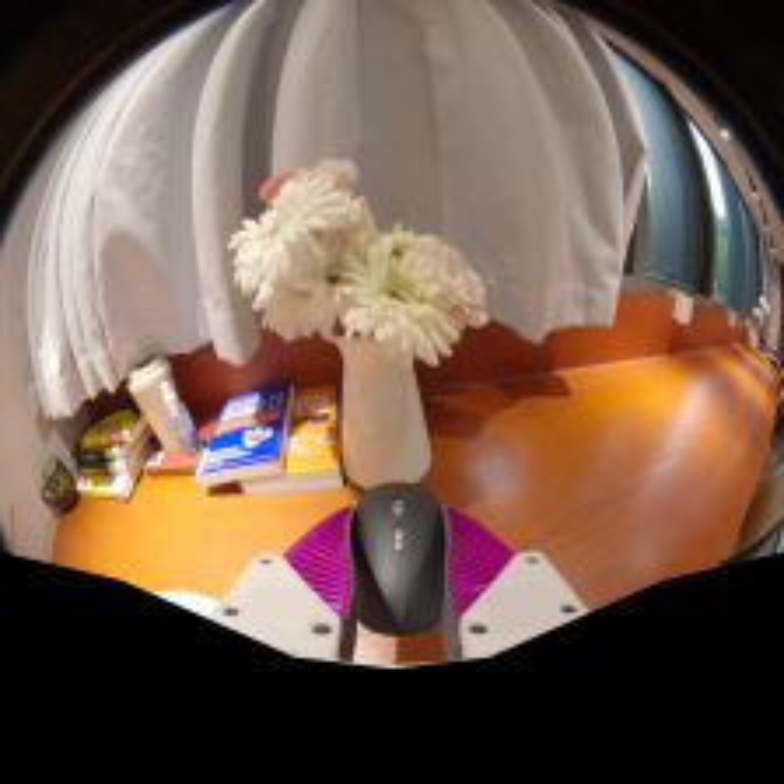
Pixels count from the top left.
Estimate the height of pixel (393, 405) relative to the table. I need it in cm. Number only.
12.7
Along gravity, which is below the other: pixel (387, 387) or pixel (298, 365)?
pixel (298, 365)
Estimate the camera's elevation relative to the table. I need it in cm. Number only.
32.9
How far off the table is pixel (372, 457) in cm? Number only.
5.9
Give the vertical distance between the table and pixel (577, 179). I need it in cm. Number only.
42.7
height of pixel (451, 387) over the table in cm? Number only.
0.0
